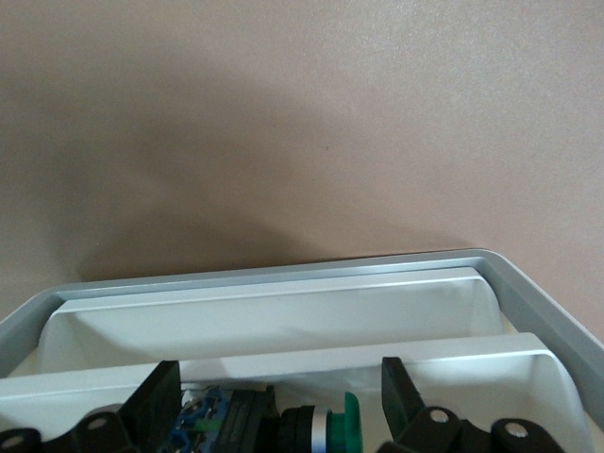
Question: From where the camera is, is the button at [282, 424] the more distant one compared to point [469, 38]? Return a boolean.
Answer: False

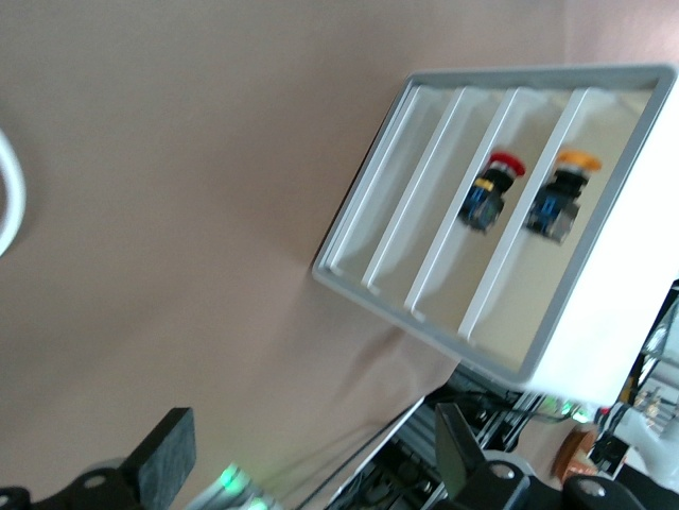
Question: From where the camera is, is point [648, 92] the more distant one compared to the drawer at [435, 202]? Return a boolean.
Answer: False

